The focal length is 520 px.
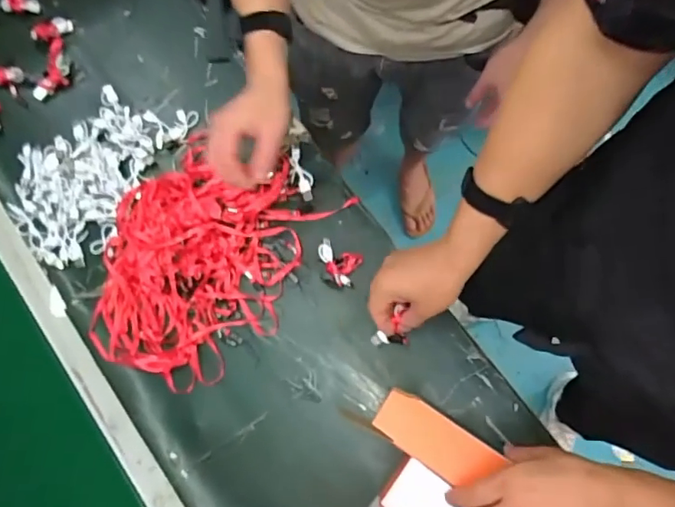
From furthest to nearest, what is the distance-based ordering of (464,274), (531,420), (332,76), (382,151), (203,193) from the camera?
(382,151), (332,76), (203,193), (531,420), (464,274)

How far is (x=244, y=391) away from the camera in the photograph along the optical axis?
2.130 ft

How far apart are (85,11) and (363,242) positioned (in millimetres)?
562

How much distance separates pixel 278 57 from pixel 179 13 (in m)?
0.310

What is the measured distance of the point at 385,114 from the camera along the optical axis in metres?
1.269

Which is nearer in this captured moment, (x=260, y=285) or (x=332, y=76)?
(x=260, y=285)

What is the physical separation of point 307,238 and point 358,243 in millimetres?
69

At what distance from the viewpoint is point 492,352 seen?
1.388 meters

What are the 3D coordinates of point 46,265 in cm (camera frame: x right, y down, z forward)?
(-39.3, 1.7, 69.7)

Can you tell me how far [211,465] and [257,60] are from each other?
488 mm

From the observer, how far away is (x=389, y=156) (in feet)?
5.052

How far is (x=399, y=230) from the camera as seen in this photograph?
147.4 centimetres

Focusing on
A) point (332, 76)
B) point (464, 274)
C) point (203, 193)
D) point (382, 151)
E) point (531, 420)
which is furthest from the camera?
point (382, 151)

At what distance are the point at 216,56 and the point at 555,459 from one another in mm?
557

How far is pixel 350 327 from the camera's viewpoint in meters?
0.668

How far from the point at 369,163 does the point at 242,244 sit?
0.929 metres

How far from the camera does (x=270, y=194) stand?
676mm

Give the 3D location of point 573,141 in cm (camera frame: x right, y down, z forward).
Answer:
(18.7, -8.9, 41.0)

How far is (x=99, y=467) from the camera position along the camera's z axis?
2.352 ft

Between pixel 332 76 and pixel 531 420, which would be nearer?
pixel 531 420

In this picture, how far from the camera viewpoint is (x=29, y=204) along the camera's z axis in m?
0.714

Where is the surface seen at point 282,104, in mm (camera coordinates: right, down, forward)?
(-64, -171, 598)

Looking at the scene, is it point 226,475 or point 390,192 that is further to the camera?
point 390,192
